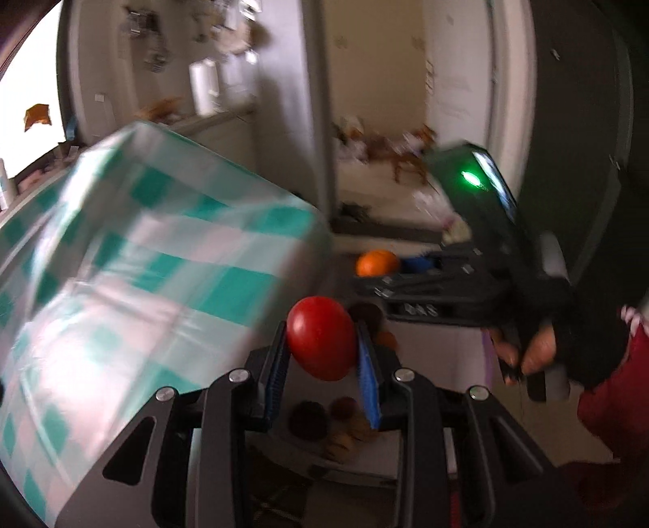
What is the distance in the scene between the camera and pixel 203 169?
30.4cm

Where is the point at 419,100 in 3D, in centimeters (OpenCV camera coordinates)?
(102.6, -180.0, 211.2)

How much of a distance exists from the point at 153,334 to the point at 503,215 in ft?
0.824

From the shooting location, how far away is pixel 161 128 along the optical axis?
0.280m

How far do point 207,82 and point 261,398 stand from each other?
112.3 cm

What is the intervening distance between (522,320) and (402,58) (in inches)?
114.34

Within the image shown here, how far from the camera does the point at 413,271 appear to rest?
0.226 m

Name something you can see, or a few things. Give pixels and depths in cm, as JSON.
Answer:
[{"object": "red tomato", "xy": [321, 337], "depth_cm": 10.3}]

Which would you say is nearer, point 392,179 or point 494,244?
point 494,244

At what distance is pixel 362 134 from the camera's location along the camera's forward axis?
8.167 ft

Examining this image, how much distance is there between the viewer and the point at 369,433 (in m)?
0.270

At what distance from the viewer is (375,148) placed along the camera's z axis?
8.187ft

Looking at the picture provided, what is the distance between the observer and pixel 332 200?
1.528 metres

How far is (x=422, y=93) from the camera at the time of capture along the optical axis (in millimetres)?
2049

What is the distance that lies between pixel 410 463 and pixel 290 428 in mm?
282

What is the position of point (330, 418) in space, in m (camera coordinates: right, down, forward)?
(0.009, 0.211, 0.304)

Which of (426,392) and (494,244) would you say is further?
(494,244)

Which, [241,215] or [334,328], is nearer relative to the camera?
[334,328]
